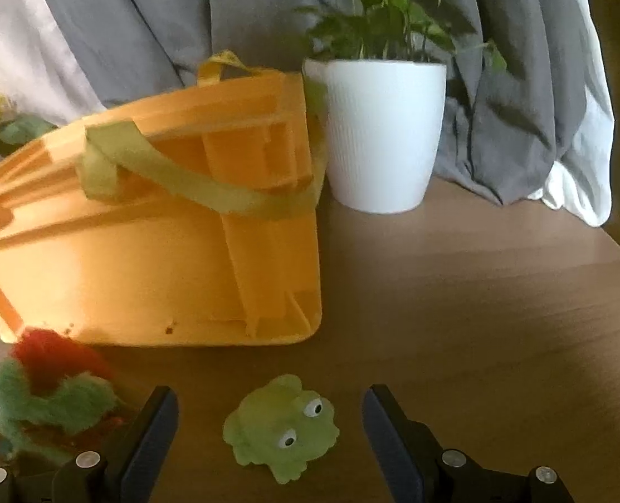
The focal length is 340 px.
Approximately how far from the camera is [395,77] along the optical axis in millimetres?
250

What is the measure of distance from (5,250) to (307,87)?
0.255 meters

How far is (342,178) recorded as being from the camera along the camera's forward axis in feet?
1.098

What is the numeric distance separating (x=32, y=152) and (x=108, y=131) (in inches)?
10.03

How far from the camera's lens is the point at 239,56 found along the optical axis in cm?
35.5

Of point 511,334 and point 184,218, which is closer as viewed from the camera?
point 184,218

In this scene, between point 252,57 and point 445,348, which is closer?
point 445,348

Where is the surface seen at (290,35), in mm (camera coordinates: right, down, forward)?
(-15, -256, 346)

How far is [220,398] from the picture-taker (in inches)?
7.19

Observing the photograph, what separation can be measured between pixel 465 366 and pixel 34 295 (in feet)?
1.014

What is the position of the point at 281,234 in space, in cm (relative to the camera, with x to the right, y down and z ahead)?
(-1.5, -0.9, 17.8)

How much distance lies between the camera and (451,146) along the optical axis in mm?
417

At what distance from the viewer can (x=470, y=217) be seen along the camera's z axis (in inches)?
13.20

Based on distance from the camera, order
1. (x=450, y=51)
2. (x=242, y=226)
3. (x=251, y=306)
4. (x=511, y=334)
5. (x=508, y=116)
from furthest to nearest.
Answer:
(x=508, y=116) → (x=450, y=51) → (x=511, y=334) → (x=251, y=306) → (x=242, y=226)

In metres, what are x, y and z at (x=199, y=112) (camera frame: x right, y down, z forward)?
(-0.095, -0.128, 0.281)

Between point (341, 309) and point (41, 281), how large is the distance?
21.7cm

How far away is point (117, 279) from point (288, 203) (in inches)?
4.62

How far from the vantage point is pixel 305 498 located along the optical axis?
13.5 centimetres

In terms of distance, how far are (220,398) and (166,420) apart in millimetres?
103

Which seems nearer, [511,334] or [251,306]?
[251,306]

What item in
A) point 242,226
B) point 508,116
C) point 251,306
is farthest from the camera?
point 508,116

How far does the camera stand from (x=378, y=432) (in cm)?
8.7

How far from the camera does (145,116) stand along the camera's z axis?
278 millimetres
